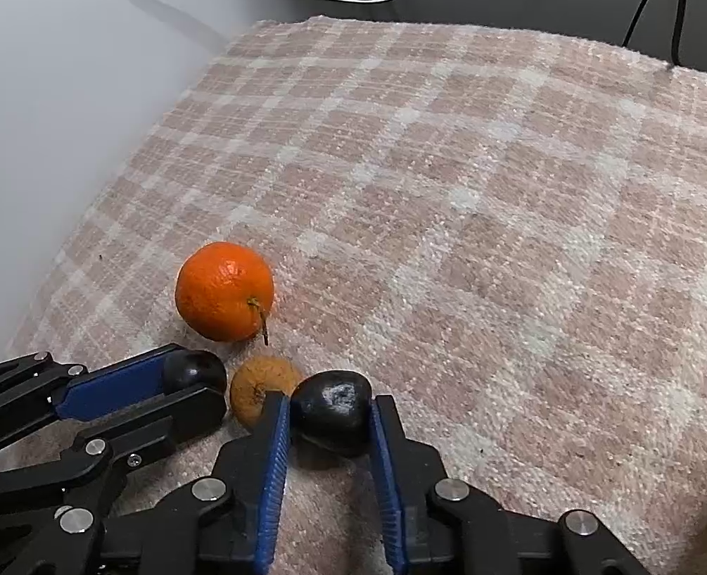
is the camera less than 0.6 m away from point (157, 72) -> yes
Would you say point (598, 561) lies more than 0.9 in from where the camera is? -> yes
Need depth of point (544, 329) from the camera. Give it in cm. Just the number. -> 12.4
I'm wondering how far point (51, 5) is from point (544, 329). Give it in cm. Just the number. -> 34.9
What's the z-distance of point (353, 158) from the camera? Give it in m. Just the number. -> 0.192
